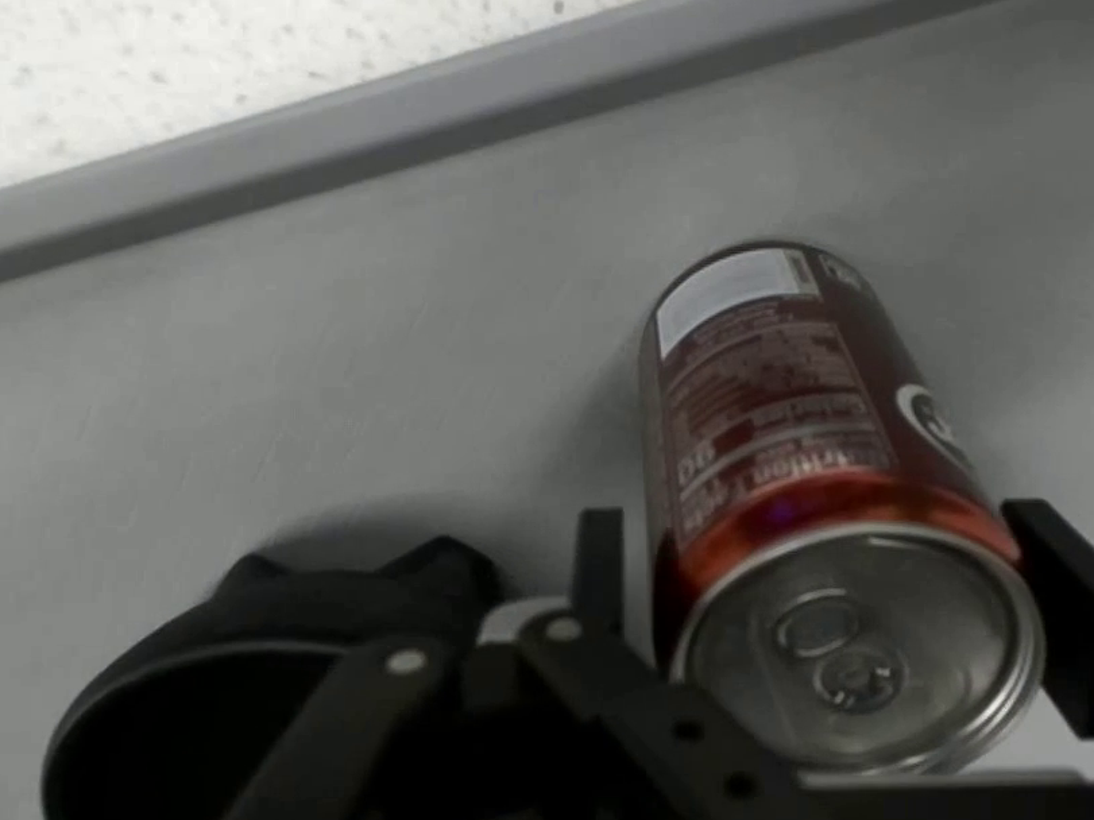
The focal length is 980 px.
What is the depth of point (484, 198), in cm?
20.9
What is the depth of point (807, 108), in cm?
20.0
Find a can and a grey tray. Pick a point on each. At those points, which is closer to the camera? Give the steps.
Can: at (843, 599), depth ≈ 14.2 cm
Grey tray: at (267, 332), depth ≈ 22.4 cm
Depths: 14.2 < 22.4
Closer to the camera: can
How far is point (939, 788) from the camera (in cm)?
9.3
